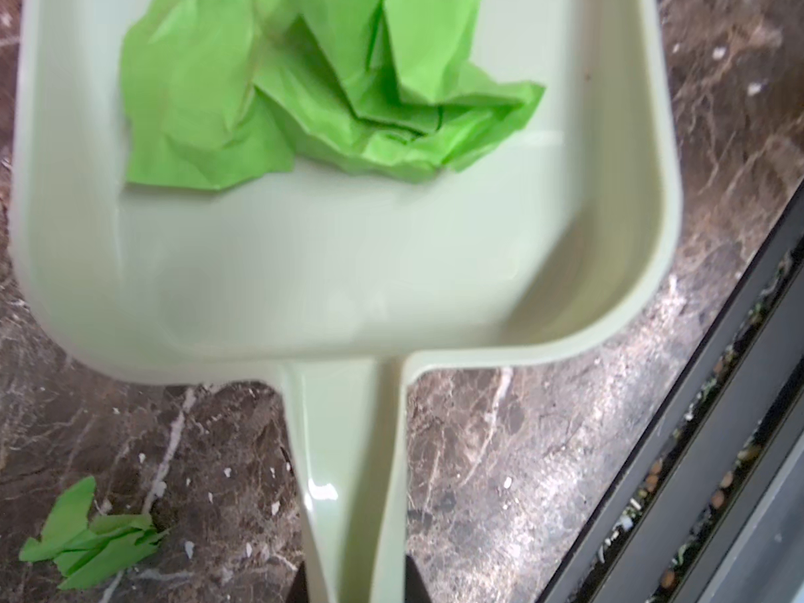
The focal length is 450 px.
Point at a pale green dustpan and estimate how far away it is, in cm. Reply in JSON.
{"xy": [319, 280], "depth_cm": 10.5}
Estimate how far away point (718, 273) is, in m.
0.238
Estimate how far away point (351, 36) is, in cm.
9.6
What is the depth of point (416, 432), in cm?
24.8
